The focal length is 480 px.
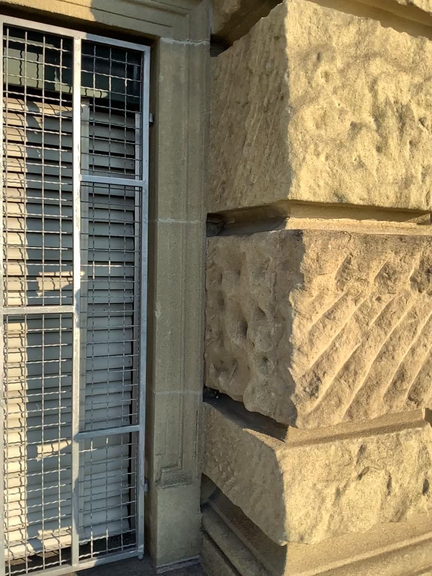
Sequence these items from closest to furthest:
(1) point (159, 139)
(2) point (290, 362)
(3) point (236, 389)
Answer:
(2) point (290, 362), (3) point (236, 389), (1) point (159, 139)

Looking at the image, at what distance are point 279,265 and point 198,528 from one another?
87 cm

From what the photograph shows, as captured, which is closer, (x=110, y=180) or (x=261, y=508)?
(x=261, y=508)

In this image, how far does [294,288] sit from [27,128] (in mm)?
868

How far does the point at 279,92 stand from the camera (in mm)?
1061

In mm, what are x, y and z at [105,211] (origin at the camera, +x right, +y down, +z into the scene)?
(-329, -211, 1433)

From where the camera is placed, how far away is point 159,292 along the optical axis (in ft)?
4.67

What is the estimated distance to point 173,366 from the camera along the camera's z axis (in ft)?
4.69

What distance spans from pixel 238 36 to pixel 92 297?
0.84 metres

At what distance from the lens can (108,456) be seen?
1.51 metres

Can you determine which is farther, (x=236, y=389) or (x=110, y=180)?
(x=110, y=180)

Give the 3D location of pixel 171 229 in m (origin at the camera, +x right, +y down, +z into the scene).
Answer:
(-0.13, -0.15, 1.41)

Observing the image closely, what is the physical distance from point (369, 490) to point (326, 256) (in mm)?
577

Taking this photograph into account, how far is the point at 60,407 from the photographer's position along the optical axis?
1.43m

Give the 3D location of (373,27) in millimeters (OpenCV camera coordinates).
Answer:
(378, -607, 1137)

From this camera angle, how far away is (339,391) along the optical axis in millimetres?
1087

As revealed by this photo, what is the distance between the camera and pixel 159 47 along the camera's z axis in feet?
4.46

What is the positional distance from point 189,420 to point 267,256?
609 millimetres

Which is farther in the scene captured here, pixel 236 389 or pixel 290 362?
pixel 236 389

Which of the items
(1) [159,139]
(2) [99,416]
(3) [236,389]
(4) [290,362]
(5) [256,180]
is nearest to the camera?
(4) [290,362]

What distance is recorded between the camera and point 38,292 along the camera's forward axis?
4.51ft

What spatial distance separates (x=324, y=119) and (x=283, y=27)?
8.7 inches

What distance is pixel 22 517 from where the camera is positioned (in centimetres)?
140
